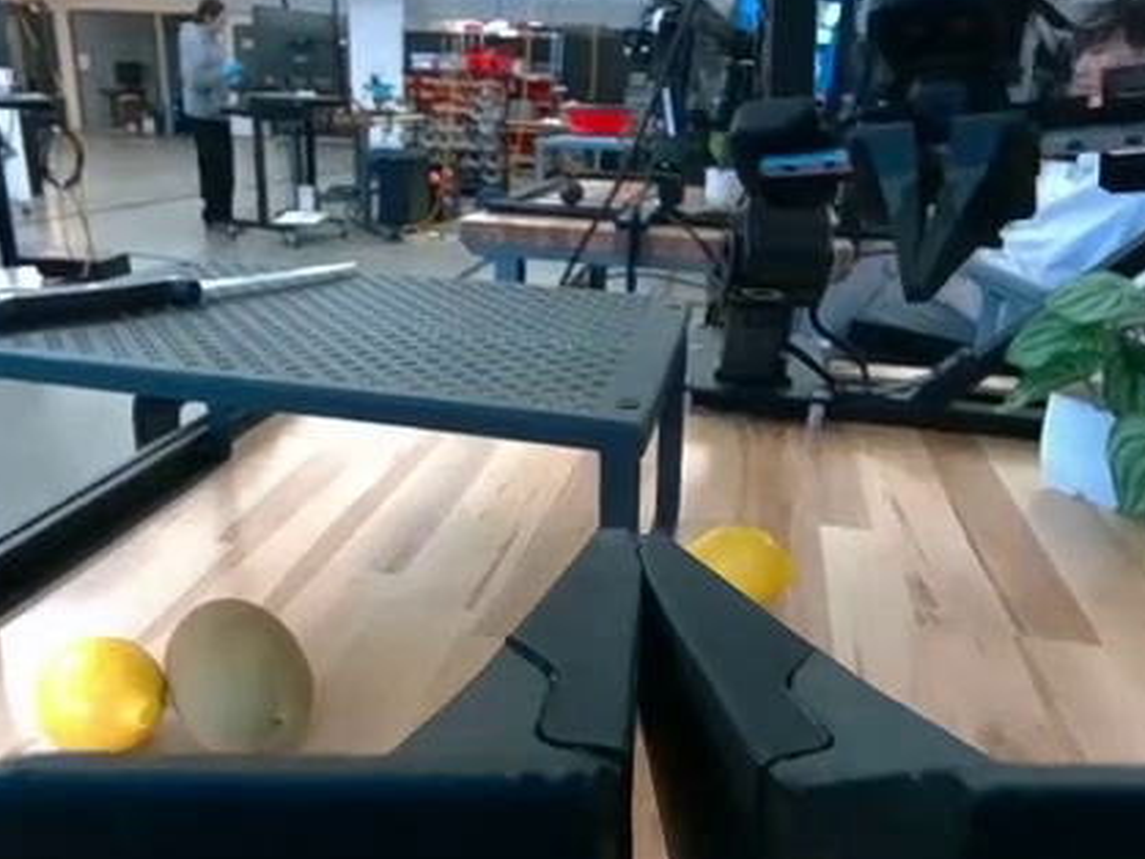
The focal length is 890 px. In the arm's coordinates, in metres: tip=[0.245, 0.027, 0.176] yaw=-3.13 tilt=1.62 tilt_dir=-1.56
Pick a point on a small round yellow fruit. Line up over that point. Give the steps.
Small round yellow fruit: pixel (97, 695)
Where the gripper would land: below the image
Gap right in the image ~ -0.190 m
Gap up in the image ~ 0.213 m
Image right, in the arm's axes = (cos(yaw), sin(yaw)) = (cos(-3.13), sin(-3.13)) = (-1.000, -0.012)
Image up, in the arm's axes = (-sin(yaw), cos(yaw)) = (0.012, -1.000)
Move = gap right * image right + gap up * image up = -0.190 * (-1.000, -0.012) + 0.213 * (0.012, -1.000) = (0.193, -0.211) m
Goal = tip + move = (0.245, 0.027) + (0.193, -0.211) = (0.438, -0.184) m
Distance to move = sqrt(0.193**2 + (-0.211)**2) = 0.286 m
Lined up to begin with (within 0.02 m)? 0.286 >= 0.02, so no
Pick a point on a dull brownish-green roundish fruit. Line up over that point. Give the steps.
Dull brownish-green roundish fruit: pixel (237, 679)
Where the gripper would land: below the image
Gap right in the image ~ -0.135 m
Gap up in the image ~ 0.224 m
Image right, in the arm's axes = (cos(yaw), sin(yaw)) = (cos(-3.13), sin(-3.13)) = (-1.000, -0.012)
Image up, in the arm's axes = (-sin(yaw), cos(yaw)) = (0.012, -1.000)
Move = gap right * image right + gap up * image up = -0.135 * (-1.000, -0.012) + 0.224 * (0.012, -1.000) = (0.138, -0.222) m
Goal = tip + move = (0.245, 0.027) + (0.138, -0.222) = (0.383, -0.195) m
Distance to move = sqrt(0.138**2 + (-0.222)**2) = 0.261 m
Lined up to begin with (within 0.02 m)? 0.261 >= 0.02, so no
